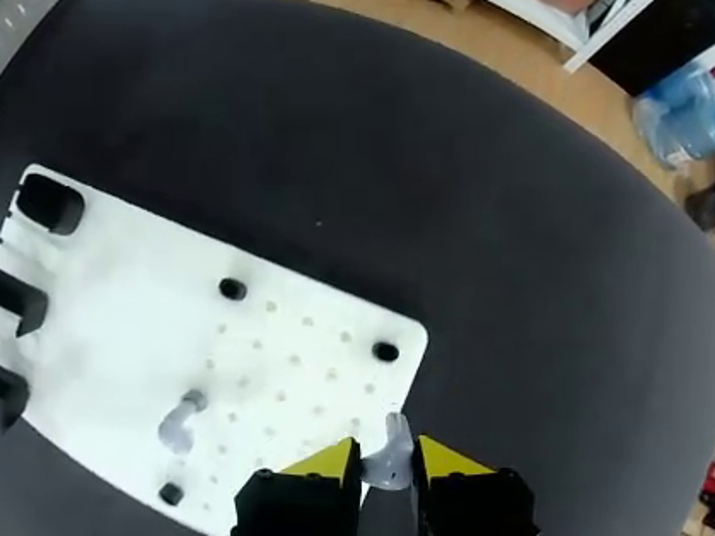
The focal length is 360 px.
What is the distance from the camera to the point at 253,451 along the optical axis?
0.529 ft

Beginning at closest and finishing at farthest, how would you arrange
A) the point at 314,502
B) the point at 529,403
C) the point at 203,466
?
the point at 314,502 < the point at 203,466 < the point at 529,403

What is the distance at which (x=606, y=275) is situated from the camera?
0.20 m

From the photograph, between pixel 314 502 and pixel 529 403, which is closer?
pixel 314 502

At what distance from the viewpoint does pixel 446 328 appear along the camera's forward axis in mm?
183

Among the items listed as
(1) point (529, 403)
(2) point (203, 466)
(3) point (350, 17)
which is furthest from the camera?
(3) point (350, 17)

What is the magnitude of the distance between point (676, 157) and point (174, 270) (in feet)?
5.74

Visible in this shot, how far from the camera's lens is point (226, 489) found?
0.16m

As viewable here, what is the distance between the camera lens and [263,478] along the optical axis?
0.08 m

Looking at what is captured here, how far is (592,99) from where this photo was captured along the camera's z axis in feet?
3.76

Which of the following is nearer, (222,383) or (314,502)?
(314,502)

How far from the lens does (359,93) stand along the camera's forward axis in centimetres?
20.0

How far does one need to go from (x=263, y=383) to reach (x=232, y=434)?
0.03 meters

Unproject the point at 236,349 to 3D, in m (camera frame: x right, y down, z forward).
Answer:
(-0.061, 0.038, 0.169)

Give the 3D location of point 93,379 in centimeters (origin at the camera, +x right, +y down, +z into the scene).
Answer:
(-15.3, 5.6, 15.8)

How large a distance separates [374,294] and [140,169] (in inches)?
6.22

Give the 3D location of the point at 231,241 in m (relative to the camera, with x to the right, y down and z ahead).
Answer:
(-0.066, -0.015, 0.180)

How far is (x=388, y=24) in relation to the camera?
215 millimetres

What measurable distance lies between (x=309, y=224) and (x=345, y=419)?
0.10 metres

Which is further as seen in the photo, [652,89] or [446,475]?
[652,89]

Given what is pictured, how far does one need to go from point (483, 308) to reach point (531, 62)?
140.9 cm

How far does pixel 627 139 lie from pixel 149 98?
1.63 meters

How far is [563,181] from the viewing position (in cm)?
20.4
